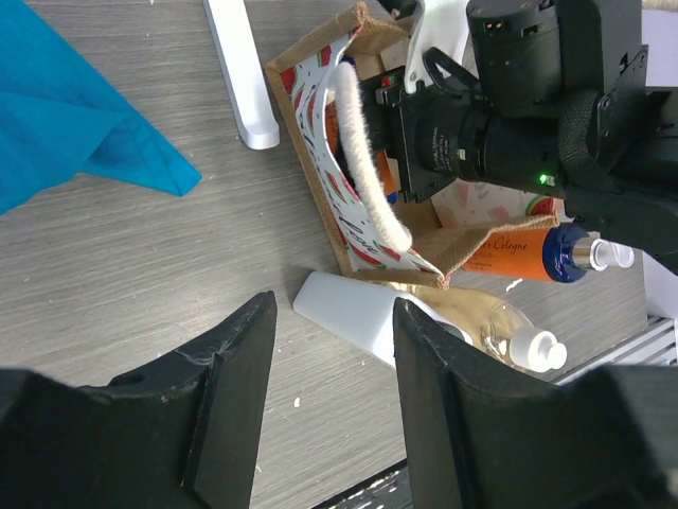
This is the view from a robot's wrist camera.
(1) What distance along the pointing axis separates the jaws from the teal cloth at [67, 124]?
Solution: 17.3 cm along the approach axis.
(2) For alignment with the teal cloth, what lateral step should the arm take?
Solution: 19.1 cm to the left.
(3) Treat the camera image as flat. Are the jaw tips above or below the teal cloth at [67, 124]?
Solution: The jaw tips appear below the teal cloth at [67, 124] in the camera image.
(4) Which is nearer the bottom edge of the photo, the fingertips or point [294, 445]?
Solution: Point [294, 445] is nearer the bottom of the photo than the fingertips.
